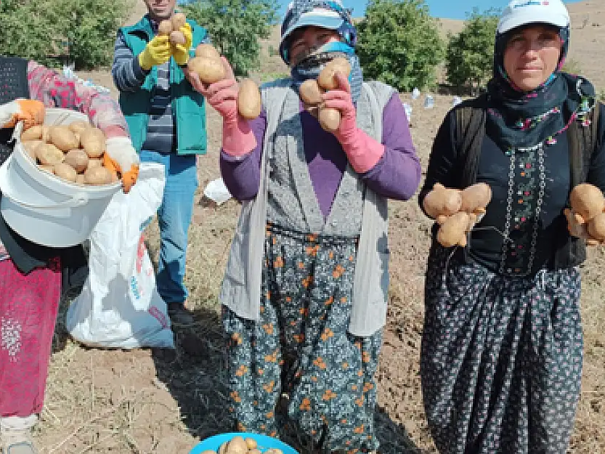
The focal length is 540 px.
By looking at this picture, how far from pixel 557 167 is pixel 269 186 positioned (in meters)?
0.86

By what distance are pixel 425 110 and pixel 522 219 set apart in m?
8.46

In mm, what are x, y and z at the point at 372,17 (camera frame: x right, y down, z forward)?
(1656, -4953, 12991)

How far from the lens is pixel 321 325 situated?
1826 millimetres

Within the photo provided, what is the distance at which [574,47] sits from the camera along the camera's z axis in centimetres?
2568

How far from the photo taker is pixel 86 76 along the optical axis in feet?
32.2

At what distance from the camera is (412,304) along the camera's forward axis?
3388mm

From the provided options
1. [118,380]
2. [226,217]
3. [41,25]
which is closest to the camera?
[118,380]

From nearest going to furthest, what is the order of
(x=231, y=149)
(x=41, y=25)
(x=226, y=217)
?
1. (x=231, y=149)
2. (x=226, y=217)
3. (x=41, y=25)

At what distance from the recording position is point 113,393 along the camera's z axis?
2530 millimetres

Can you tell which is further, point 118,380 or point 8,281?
point 118,380

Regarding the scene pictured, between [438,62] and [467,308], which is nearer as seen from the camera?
[467,308]

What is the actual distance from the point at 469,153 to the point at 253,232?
71cm

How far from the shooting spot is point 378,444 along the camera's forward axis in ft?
6.78

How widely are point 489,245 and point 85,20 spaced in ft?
41.2

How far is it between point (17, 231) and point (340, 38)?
1183 millimetres

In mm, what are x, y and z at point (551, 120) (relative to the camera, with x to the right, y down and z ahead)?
(733, -313, 1655)

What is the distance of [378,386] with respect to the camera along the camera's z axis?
2786 millimetres

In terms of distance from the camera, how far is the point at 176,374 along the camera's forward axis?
2.73m

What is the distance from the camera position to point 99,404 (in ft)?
8.13

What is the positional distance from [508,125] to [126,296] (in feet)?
6.14

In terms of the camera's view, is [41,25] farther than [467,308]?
Yes

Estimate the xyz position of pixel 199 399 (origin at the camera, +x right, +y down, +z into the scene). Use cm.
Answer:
(-49, 82, 257)
